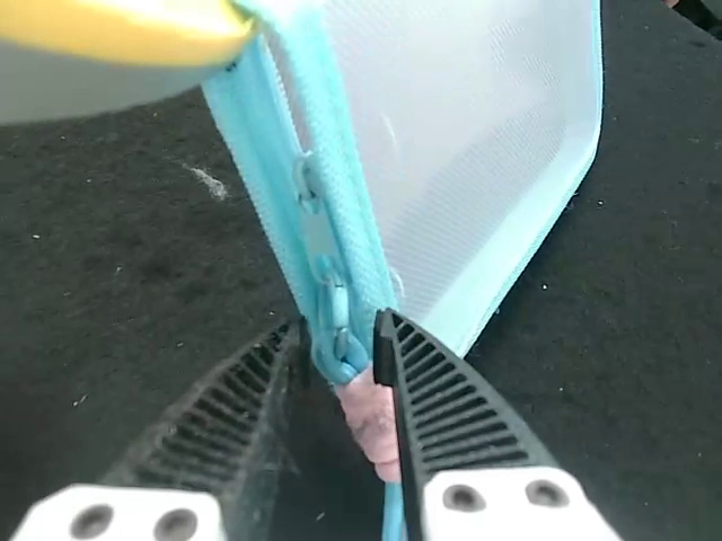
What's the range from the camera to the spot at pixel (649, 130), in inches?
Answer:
I'd estimate 11.3 in.
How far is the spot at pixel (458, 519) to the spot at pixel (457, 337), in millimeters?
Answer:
My estimate is 120 mm.
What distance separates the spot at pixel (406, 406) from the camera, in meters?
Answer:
It's roughly 0.098 m from the lens.
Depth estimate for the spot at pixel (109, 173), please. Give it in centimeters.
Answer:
It's roughly 22.2 cm from the lens.
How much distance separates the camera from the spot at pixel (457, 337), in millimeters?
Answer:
That's 192 mm.
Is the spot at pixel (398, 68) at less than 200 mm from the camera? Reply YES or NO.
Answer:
YES
